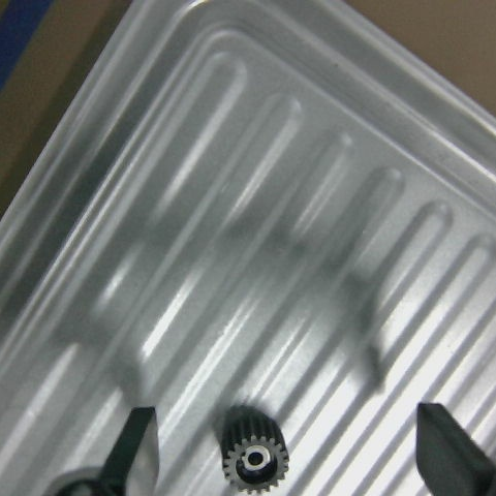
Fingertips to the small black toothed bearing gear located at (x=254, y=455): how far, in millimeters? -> Estimated at 15 millimeters.
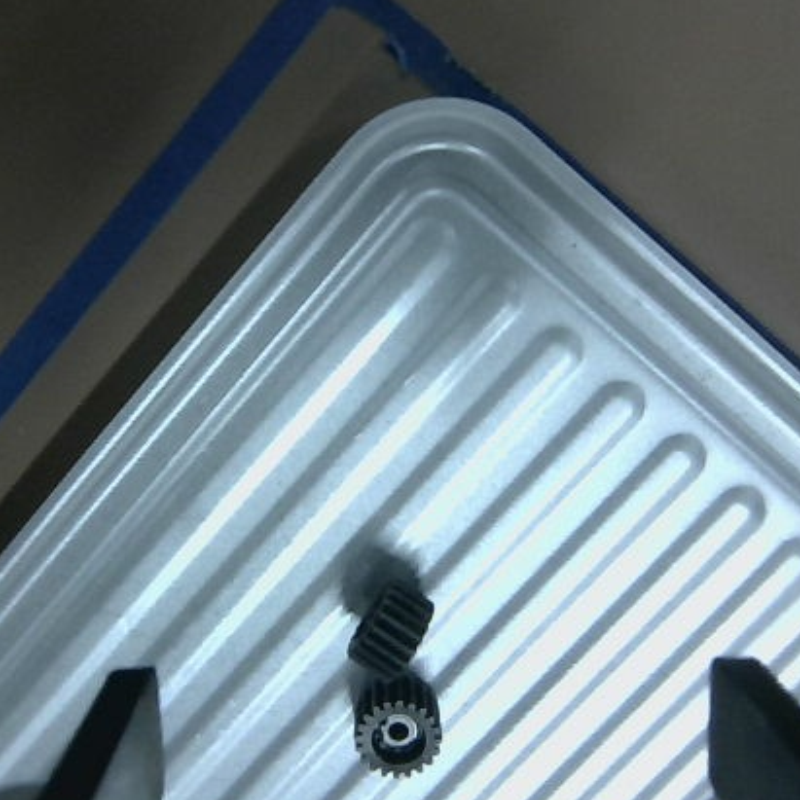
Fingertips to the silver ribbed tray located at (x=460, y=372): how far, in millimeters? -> Estimated at 79 millimeters.
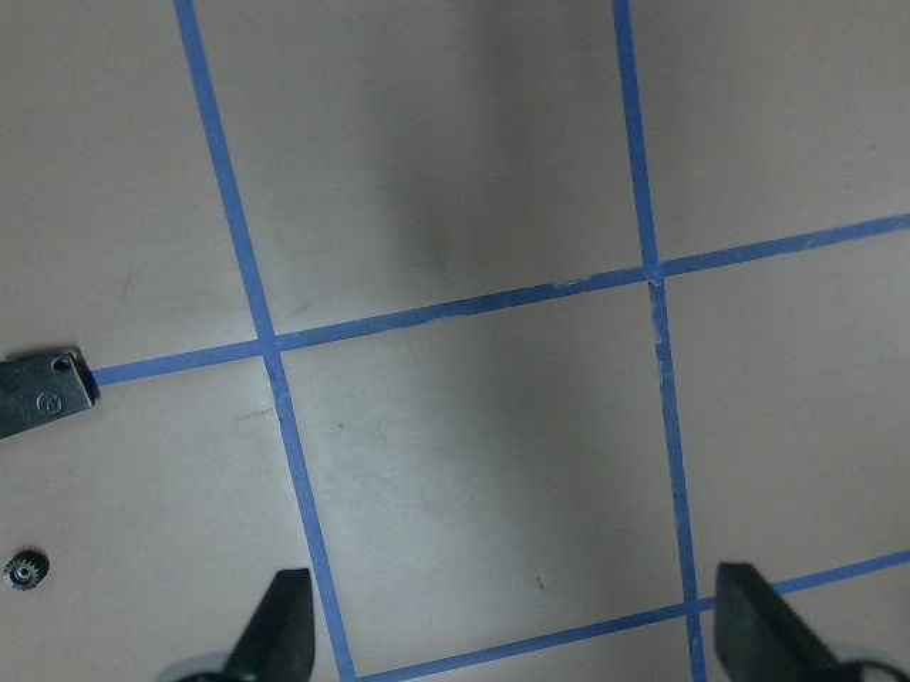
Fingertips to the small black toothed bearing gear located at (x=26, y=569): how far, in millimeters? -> Estimated at 376 millimeters.
